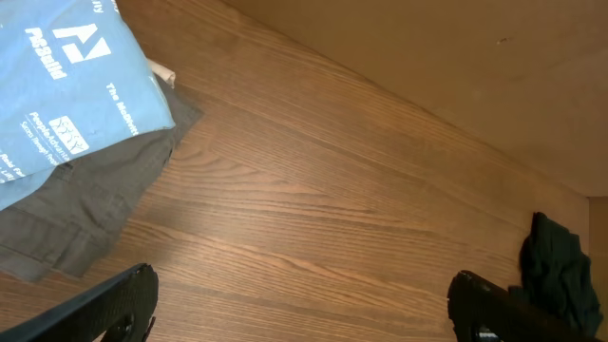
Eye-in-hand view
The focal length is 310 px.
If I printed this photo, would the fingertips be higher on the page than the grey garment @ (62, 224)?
no
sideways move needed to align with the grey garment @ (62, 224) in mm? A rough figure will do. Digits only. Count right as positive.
-263
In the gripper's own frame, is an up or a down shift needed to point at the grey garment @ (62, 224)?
down
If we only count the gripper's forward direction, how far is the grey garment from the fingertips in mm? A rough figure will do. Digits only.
200
